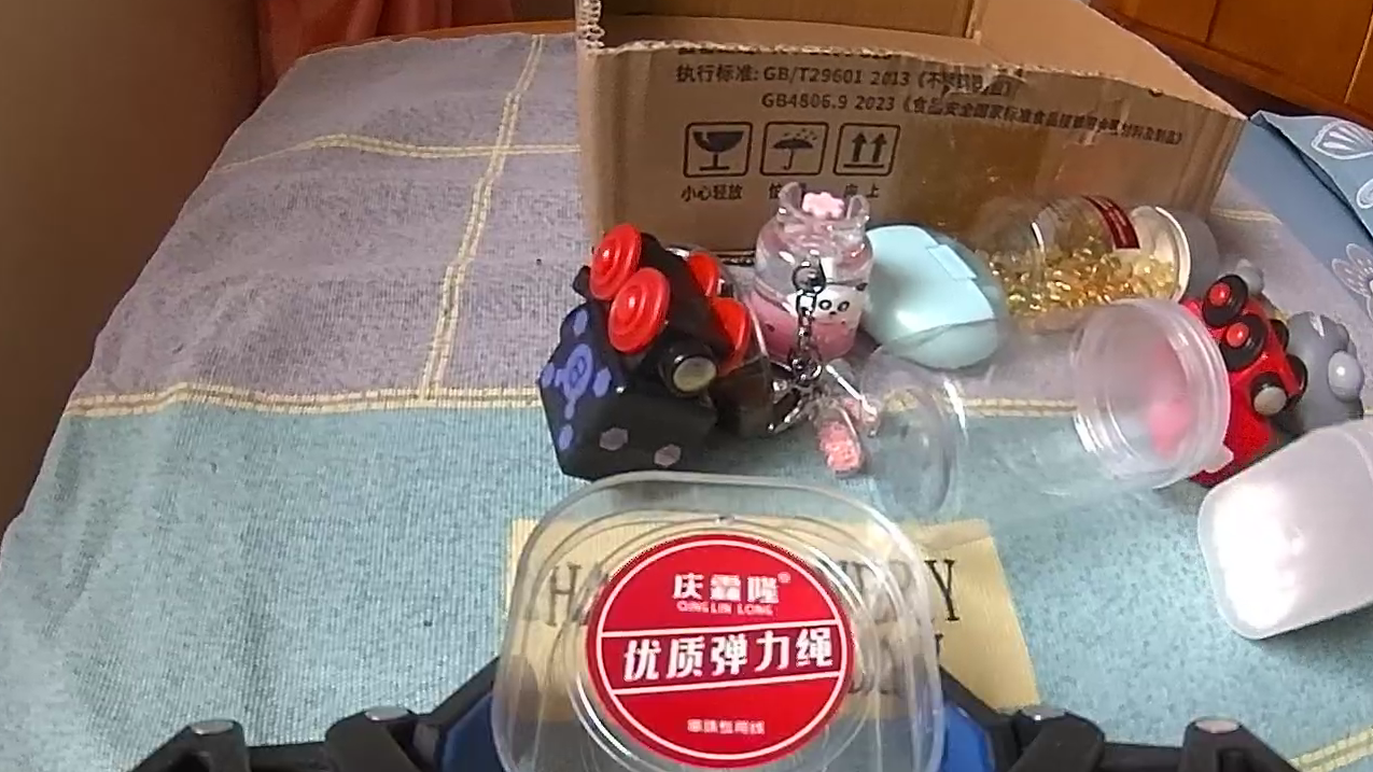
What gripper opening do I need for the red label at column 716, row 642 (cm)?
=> 4.1
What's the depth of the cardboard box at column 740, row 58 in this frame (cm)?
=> 20.3
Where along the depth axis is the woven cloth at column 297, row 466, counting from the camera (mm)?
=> 192
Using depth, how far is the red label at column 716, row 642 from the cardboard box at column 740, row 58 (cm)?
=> 16.5
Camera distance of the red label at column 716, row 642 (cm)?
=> 12.3
